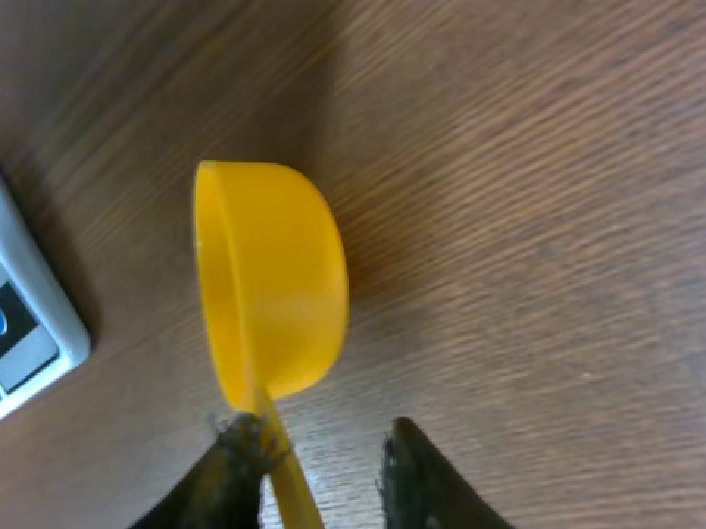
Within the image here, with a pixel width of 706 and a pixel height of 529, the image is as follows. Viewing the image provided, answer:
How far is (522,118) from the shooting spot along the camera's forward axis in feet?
0.384

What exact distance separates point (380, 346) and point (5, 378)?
207 millimetres

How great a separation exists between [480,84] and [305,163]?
0.055 m

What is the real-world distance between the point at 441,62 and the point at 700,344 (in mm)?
90

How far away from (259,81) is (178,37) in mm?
37

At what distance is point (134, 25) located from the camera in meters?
0.166

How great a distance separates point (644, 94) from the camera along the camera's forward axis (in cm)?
10.5

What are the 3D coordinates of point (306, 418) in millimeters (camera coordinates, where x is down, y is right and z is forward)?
(55, -17, 169)

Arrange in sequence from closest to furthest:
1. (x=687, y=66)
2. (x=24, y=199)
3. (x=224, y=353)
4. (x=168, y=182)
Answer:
(x=687, y=66) → (x=224, y=353) → (x=168, y=182) → (x=24, y=199)

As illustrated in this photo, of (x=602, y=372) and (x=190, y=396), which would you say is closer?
(x=602, y=372)

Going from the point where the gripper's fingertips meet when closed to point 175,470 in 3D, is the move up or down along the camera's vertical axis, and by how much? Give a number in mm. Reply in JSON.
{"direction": "down", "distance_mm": 59}

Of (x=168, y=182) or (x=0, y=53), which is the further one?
(x=0, y=53)

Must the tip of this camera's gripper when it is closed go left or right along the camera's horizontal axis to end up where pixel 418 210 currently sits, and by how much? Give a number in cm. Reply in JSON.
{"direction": "right", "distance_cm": 2.3}

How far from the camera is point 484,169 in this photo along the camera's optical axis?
12.4 centimetres

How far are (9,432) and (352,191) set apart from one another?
28.1 cm

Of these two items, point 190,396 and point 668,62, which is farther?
point 190,396

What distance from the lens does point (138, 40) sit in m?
0.166

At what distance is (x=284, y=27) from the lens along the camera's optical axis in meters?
0.140

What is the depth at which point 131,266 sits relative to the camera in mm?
194

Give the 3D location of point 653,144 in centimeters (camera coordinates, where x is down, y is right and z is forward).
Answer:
(-2.6, 6.5, 10.7)

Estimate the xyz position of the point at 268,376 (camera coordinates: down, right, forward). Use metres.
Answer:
(0.027, -0.020, 0.112)

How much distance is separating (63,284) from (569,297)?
21.5 cm

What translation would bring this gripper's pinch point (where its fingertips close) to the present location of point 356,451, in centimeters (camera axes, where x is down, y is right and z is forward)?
(2.9, 0.6, 6.7)

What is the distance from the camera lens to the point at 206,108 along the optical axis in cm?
15.9

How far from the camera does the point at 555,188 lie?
0.384 feet

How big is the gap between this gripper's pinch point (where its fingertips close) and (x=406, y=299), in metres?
0.056

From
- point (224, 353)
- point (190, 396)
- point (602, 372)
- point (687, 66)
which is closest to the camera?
point (687, 66)
